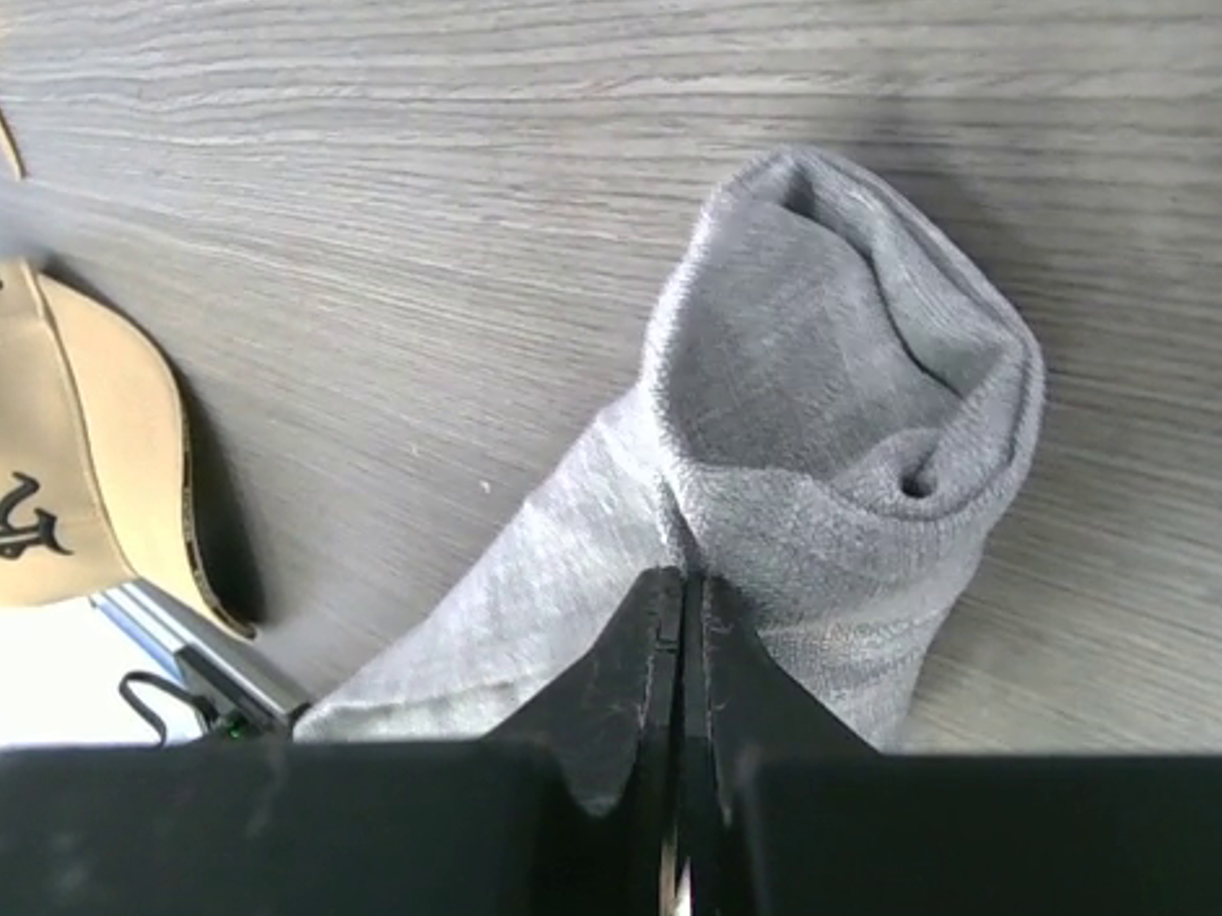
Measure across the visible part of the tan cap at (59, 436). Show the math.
Actual size ≈ 14.9 cm
Edges: (59, 284), (59, 598)
Size in the image = 598 - 284 = 314 px
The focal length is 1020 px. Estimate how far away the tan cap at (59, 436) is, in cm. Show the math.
Distance from the camera = focal length * actual size / size in the image = 1020 * 14.9 / 314 = 48.4 cm
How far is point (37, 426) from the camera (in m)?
0.443
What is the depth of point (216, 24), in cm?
27.8
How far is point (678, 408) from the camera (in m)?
0.143
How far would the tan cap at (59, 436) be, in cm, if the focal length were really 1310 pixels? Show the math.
Distance from the camera = focal length * actual size / size in the image = 1310 * 14.9 / 314 = 62.2 cm
